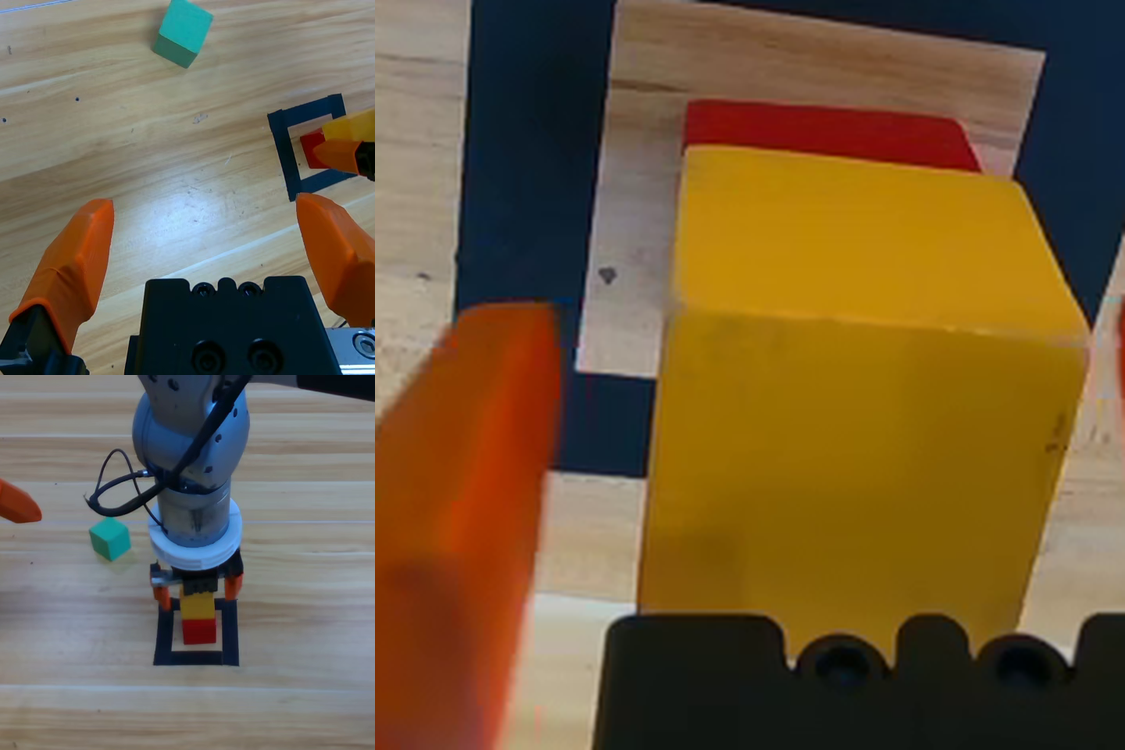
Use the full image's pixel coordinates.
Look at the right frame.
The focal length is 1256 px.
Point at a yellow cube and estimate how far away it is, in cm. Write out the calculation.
Pixel: (855, 387)
Edge pixels: (661, 359), (1079, 410)
Size in pixels = √((1079 - 661)² + (410 - 359)²) = 421 px
True size ≈ 3.8 cm
Depth = focal length × true size / size in pixels = 1256 × 3.8 / 421 = 11.3 cm
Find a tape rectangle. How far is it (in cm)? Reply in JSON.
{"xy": [520, 56], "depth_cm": 17.8}
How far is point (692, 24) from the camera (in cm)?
17.7
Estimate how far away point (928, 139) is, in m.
0.181
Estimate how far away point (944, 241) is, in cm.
12.5
